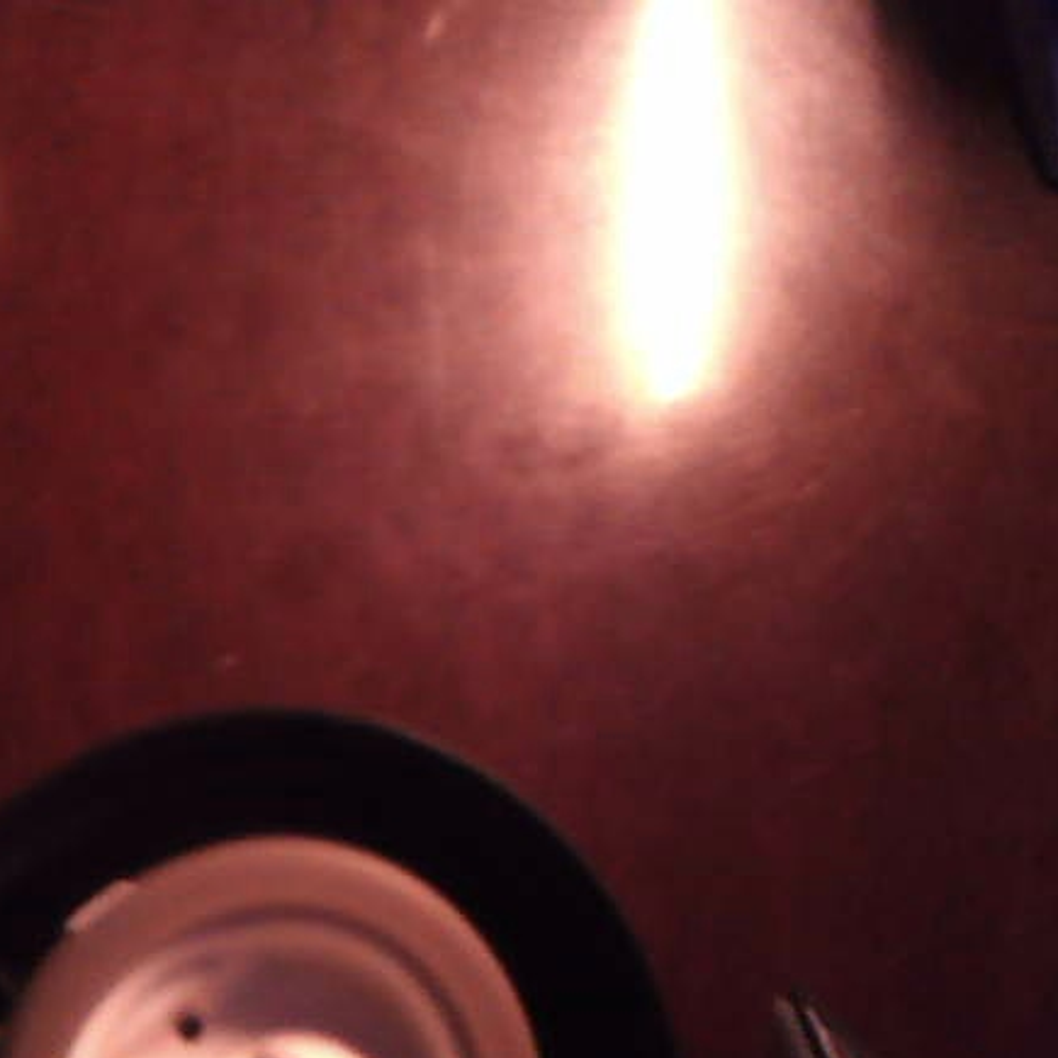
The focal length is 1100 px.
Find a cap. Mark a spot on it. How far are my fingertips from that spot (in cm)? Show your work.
Where the fingertips would meet: pixel (350, 1010), depth ≈ 9.6 cm
Cap: pixel (273, 976), depth ≈ 8.5 cm
Ahead = object depth - fingertip depth = 8.5 - 9.6 = -1.1 cm
Right of the fingertips ≈ -0.5 cm
Down from the fingertips ≈ -0.7 cm
Straight-line distance = √(ahead² + right² + down²) = √((-1.1)² + (-0.5)² + (-0.7)²) = 1.4 cm
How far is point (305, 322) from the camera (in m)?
0.148
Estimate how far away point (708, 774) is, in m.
0.143
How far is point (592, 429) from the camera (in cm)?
15.5
